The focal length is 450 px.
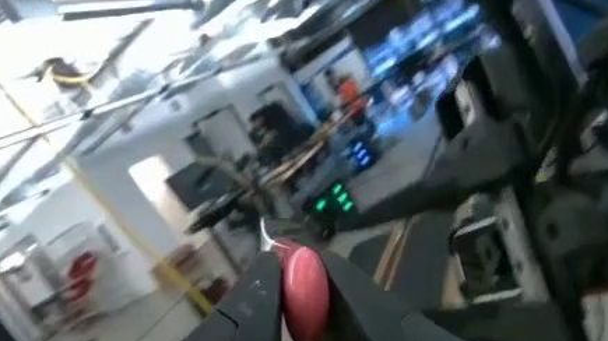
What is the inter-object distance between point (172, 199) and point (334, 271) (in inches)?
204.55

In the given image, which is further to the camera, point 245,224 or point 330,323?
point 245,224

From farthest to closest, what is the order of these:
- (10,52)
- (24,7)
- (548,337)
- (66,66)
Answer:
(66,66), (10,52), (24,7), (548,337)

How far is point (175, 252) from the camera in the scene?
193.23 inches

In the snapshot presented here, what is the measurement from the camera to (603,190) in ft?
0.727

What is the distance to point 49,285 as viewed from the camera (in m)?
4.555

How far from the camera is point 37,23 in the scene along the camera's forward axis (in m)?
3.604

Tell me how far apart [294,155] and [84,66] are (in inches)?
100.41

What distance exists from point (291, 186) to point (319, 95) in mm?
1189

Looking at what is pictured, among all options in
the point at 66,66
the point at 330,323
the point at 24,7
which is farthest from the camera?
the point at 66,66

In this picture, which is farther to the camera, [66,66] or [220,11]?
[220,11]

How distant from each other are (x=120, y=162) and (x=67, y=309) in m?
1.710

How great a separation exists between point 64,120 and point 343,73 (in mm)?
3236

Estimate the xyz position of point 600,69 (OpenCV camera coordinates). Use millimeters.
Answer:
(165, -56, 273)

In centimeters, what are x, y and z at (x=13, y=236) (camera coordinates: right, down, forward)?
(-311.0, 70.4, 449.7)

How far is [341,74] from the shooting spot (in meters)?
5.563

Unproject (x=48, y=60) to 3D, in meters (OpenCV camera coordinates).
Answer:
(-2.586, -1.112, 4.388)

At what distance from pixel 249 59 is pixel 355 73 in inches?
51.31

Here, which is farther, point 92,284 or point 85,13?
point 92,284

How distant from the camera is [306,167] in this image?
544.4cm

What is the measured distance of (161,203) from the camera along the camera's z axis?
5.000 meters

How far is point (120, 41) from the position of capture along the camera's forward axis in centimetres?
511.9

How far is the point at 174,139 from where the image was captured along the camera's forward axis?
17.271 feet
